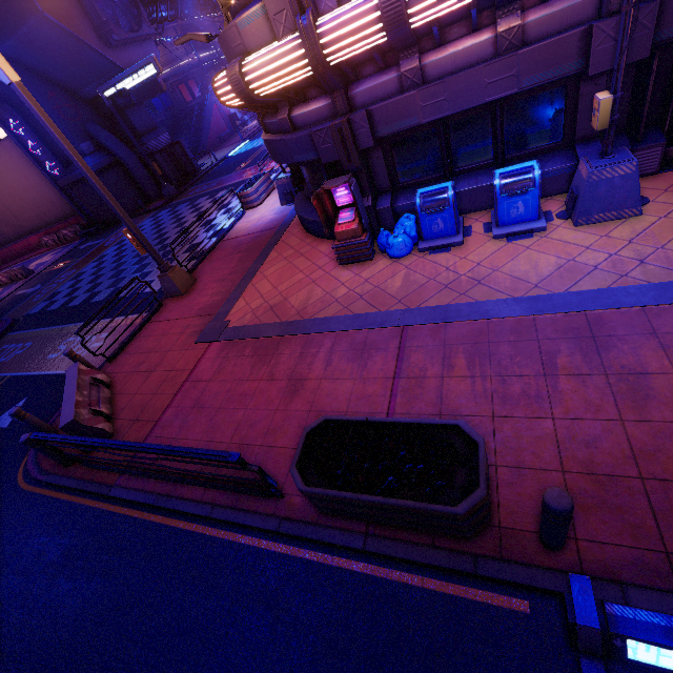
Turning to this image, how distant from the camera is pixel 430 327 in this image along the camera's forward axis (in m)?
6.25

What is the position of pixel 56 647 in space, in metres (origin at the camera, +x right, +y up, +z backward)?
(-3.92, -4.35, -4.71)

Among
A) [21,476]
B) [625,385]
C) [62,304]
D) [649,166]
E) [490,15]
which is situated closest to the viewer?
[625,385]

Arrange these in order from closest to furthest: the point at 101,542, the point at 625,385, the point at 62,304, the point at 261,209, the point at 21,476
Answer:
the point at 625,385
the point at 101,542
the point at 21,476
the point at 261,209
the point at 62,304

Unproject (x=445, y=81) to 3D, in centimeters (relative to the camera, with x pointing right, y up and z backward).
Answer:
(222, 520, -686)

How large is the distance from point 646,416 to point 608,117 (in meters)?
5.11

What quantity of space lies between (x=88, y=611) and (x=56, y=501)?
2872 millimetres

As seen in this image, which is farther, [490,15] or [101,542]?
[490,15]

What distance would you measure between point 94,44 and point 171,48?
30.2 metres

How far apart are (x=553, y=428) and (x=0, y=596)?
29.7 feet

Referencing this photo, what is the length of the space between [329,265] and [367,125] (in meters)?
3.40

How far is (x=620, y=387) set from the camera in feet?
14.1

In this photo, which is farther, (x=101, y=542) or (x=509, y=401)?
(x=101, y=542)

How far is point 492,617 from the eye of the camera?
3.37 meters

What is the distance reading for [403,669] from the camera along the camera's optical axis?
334 centimetres

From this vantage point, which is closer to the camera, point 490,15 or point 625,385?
point 625,385

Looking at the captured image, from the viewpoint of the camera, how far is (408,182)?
9062 mm

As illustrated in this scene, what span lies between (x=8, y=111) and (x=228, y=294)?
27.0m

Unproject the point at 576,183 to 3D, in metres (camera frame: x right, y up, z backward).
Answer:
(4.88, 3.11, -6.83)

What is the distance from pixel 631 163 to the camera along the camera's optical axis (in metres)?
5.98

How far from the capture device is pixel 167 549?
516 cm

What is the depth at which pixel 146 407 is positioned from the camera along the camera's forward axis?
763cm

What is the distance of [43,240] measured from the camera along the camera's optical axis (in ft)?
98.0
